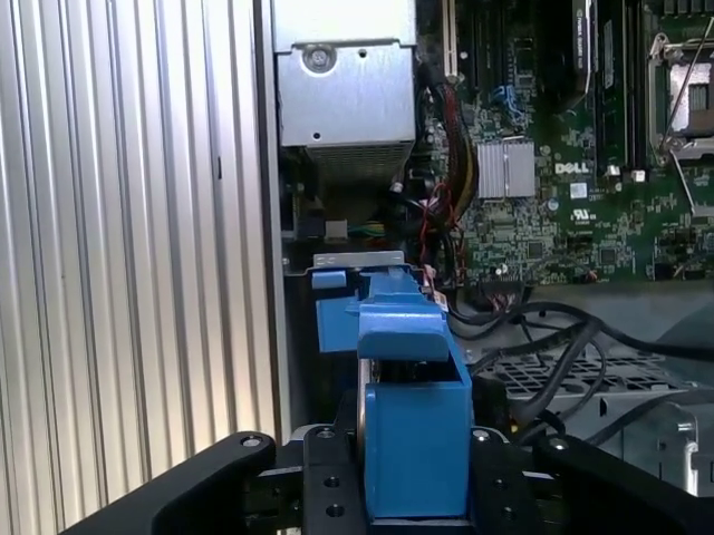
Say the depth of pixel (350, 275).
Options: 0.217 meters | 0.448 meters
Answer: 0.217 meters
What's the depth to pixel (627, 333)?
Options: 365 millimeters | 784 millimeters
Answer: 365 millimeters
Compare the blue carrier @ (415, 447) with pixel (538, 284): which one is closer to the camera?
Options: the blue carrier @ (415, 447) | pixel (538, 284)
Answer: the blue carrier @ (415, 447)
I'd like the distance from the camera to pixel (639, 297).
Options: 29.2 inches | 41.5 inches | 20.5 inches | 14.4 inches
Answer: 14.4 inches
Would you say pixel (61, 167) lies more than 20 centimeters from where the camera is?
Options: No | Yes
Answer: Yes
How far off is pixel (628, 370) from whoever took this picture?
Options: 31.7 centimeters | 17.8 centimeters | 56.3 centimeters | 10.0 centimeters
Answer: 31.7 centimeters
